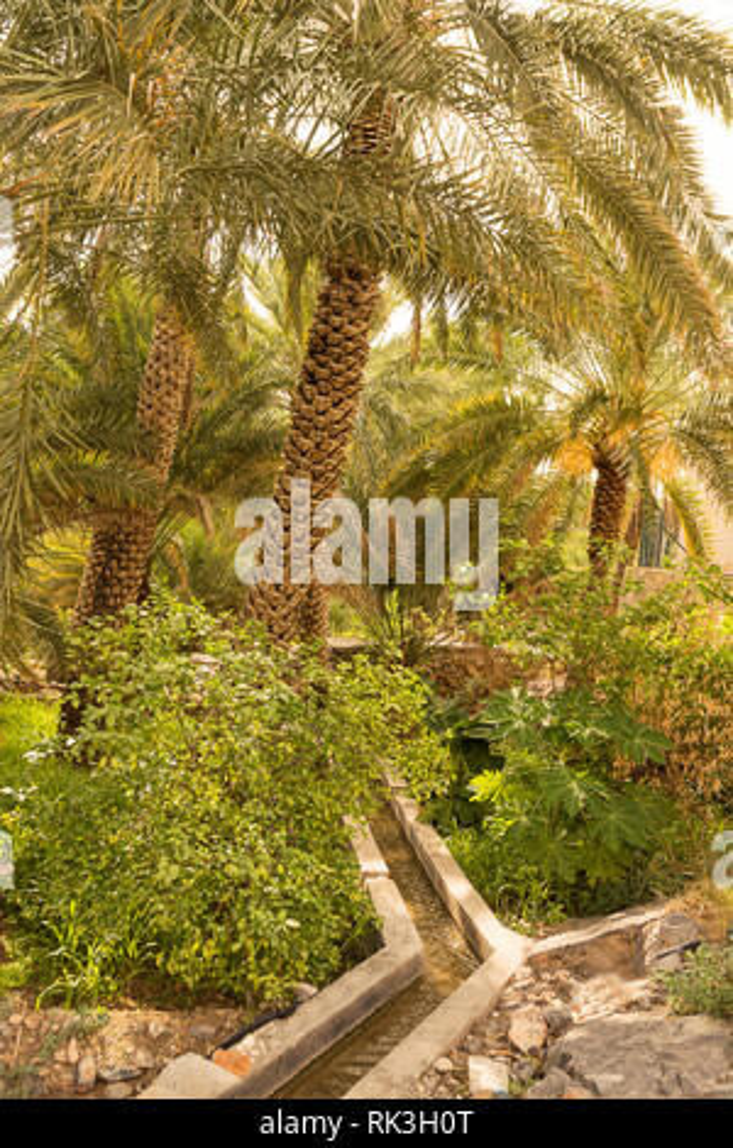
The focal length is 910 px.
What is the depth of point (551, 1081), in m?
3.49
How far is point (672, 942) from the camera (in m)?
4.65
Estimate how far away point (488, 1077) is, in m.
3.67
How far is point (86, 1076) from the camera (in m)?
3.52
